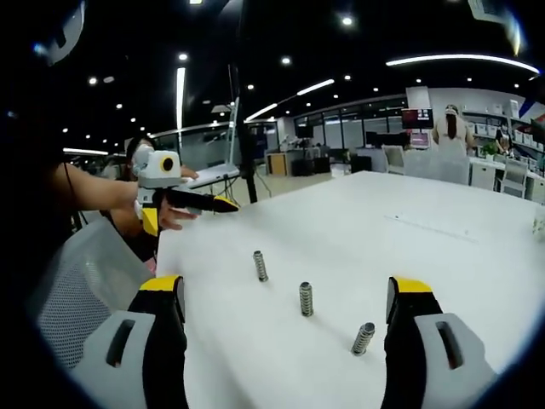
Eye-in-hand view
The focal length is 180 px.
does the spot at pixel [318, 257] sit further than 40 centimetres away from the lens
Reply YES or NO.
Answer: NO.
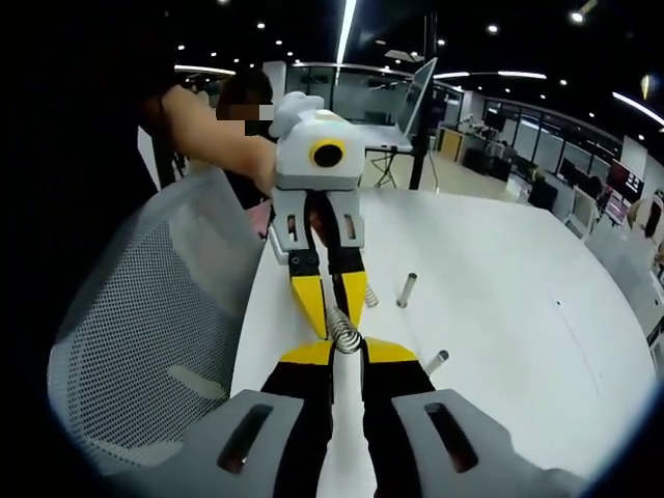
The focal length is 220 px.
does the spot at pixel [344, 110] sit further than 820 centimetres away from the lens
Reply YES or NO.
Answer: NO.
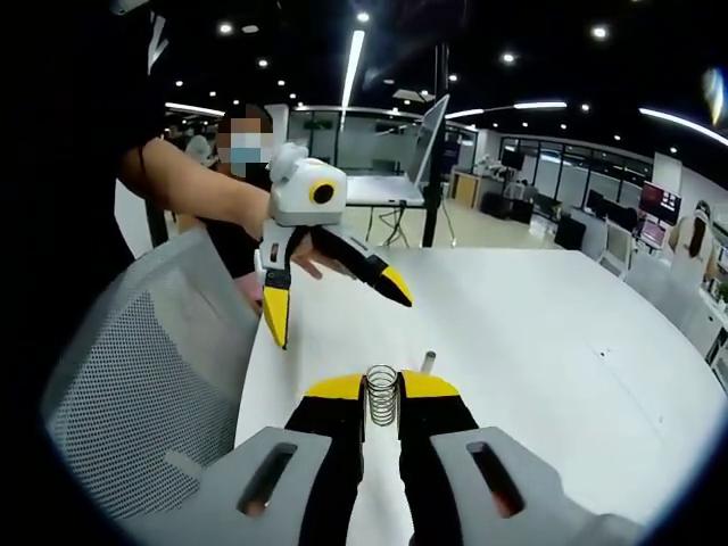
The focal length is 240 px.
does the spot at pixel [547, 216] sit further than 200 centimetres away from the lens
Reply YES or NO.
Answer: YES.
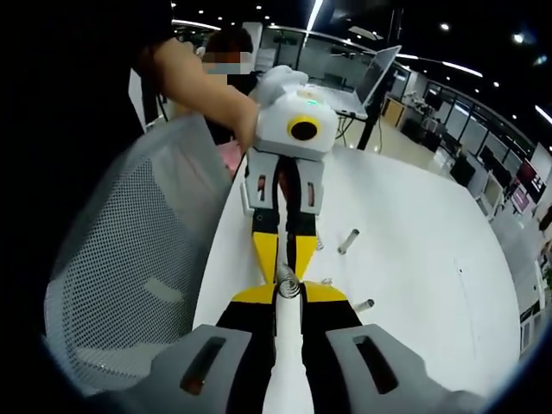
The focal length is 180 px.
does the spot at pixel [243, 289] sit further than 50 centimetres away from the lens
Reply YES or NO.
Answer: NO.
